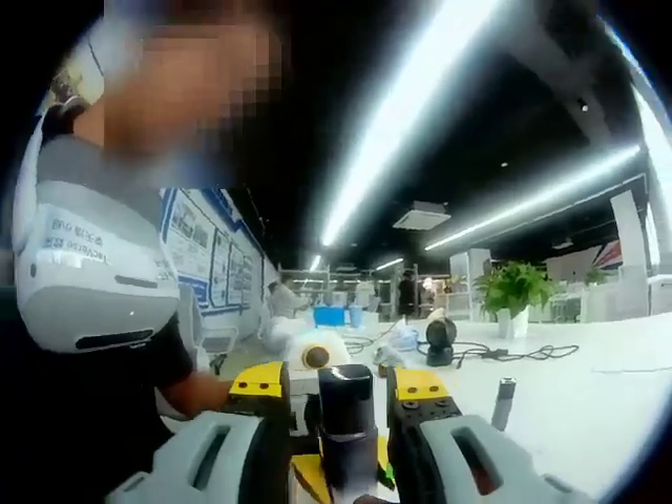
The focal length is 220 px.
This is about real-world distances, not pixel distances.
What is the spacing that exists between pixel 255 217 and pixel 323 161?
7.426ft

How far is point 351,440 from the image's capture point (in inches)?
3.26

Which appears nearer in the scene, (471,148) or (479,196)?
(471,148)

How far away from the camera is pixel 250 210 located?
12.928 feet

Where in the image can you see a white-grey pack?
[92, 275]

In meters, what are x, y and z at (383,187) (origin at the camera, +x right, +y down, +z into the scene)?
(0.611, -1.149, 3.454)

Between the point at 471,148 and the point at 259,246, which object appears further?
the point at 259,246

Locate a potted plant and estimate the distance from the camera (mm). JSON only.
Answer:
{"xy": [510, 290], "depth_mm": 676}

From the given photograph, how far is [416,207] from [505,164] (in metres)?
1.829

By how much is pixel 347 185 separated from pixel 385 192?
76.2cm

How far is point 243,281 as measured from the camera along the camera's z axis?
3.899 meters

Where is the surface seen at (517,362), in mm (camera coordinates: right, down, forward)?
(468, 287, 421)

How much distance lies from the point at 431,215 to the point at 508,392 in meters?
4.172

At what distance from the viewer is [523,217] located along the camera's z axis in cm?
361.7

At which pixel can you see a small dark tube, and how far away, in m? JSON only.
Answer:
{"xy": [504, 402], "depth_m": 0.190}

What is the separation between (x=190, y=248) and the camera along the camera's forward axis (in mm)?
1901

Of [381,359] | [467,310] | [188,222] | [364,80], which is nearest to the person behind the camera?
[381,359]

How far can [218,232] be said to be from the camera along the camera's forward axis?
8.787 feet

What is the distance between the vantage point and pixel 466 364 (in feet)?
1.686

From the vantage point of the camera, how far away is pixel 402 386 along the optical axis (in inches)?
3.11
